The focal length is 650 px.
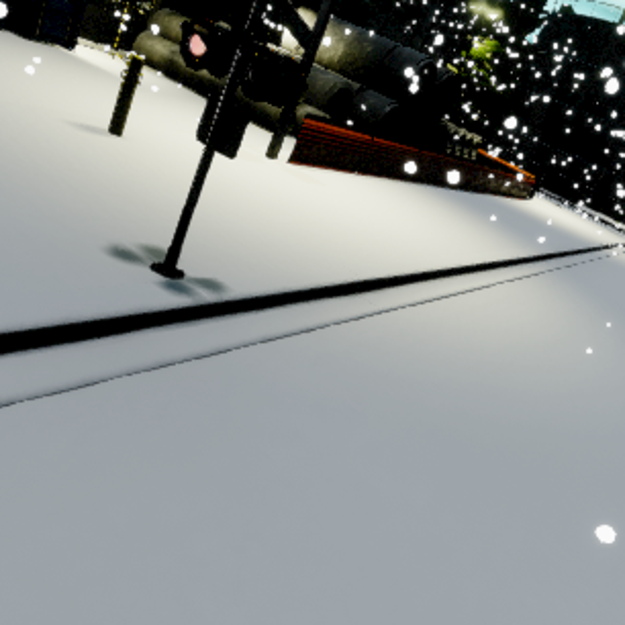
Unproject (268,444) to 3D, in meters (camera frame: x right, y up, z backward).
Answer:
(-0.29, -0.91, -4.63)

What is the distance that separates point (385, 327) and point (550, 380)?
241 centimetres

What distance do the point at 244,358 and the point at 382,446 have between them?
1.39 m

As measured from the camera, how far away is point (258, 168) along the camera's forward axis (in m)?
11.8

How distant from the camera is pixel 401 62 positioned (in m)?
21.5

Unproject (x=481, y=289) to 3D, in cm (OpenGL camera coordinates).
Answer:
(302, 43, -1138)

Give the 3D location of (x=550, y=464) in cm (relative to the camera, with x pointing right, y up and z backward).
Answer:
(226, -143, -607)

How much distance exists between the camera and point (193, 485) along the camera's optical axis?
3975 millimetres

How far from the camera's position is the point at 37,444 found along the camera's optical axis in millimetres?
3794

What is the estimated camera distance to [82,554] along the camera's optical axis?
3250 millimetres

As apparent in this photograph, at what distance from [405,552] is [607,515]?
2.48 m

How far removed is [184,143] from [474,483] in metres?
8.13

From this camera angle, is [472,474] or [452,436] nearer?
[472,474]

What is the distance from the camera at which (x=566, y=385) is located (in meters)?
8.40

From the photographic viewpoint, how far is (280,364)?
5.81 metres

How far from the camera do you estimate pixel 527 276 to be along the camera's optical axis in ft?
46.3

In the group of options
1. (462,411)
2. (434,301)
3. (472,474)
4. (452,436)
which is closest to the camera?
(472,474)

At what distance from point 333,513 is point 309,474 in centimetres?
37

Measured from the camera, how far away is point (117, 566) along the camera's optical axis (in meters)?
3.25

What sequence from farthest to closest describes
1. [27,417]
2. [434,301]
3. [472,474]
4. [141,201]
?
[434,301]
[141,201]
[472,474]
[27,417]

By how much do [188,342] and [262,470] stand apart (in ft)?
4.72

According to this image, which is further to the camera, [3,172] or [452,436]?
[3,172]

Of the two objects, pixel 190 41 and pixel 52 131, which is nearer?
pixel 190 41
